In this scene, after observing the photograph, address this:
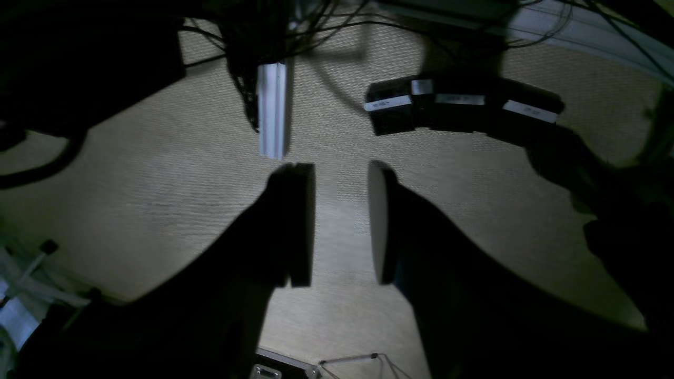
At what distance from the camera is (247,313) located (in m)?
0.073

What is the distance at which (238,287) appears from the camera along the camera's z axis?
6.6 cm
